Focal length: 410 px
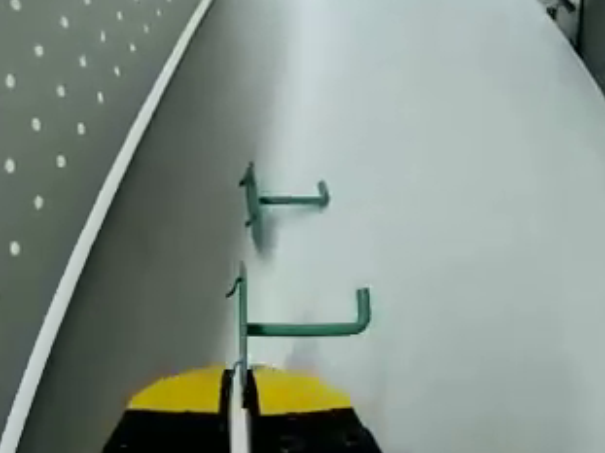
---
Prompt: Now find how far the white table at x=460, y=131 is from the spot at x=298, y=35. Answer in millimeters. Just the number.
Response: 156

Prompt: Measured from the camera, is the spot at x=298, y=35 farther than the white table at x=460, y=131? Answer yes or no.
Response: yes

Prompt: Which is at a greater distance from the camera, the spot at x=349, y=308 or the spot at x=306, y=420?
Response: spot at x=349, y=308

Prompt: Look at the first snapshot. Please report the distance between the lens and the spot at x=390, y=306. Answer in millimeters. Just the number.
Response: 183

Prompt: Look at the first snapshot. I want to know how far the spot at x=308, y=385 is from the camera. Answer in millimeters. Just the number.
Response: 95

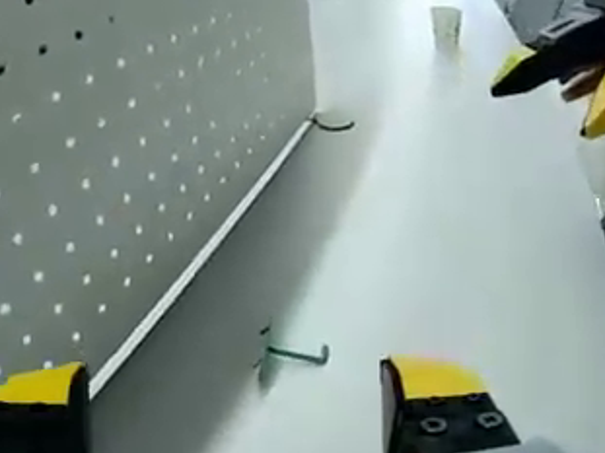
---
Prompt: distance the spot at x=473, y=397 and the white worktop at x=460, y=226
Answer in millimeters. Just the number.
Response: 283

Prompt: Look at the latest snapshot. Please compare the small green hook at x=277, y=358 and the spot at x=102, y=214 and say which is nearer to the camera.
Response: spot at x=102, y=214

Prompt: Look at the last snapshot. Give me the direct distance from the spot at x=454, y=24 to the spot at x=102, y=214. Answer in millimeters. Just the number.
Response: 799

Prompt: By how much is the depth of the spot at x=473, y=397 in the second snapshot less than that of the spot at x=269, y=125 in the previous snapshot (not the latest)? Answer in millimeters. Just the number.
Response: 162

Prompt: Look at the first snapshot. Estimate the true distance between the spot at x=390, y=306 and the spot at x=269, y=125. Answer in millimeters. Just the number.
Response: 135

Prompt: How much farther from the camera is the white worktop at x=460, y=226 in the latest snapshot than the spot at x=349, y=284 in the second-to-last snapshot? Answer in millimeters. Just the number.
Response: 162

